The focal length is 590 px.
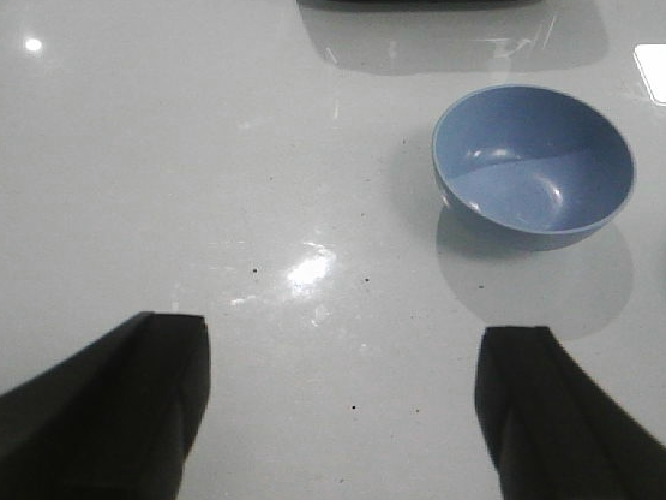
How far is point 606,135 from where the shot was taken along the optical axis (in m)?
0.407

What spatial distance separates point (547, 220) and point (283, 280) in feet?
0.639

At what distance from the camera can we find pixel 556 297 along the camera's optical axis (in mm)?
392

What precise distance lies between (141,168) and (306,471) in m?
0.263

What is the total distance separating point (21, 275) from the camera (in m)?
0.413

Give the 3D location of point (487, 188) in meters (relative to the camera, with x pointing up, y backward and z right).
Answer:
(0.047, -0.440, 0.117)

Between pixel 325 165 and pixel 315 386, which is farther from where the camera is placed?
pixel 325 165

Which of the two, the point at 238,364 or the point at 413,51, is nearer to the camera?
the point at 238,364

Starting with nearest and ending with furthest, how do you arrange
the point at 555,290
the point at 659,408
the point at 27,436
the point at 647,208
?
1. the point at 27,436
2. the point at 659,408
3. the point at 555,290
4. the point at 647,208

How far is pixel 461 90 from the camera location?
50.4 centimetres

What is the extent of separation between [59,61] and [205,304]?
296 mm

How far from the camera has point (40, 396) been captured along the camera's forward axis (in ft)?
0.275

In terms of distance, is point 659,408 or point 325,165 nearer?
point 659,408

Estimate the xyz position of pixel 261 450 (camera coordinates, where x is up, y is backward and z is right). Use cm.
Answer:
(-11.4, -34.5, -4.1)

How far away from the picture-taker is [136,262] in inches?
16.39

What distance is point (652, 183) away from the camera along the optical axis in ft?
1.452

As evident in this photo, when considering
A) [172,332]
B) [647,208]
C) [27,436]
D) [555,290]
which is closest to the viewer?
[27,436]

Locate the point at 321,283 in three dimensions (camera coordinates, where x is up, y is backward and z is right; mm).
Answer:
(-22, -402, -8)

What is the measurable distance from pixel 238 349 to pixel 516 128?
10.30 inches

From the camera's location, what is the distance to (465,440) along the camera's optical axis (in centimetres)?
34.3

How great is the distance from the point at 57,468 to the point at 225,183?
388 mm

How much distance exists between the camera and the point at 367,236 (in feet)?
1.388

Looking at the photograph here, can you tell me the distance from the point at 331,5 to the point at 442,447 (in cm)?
42.7
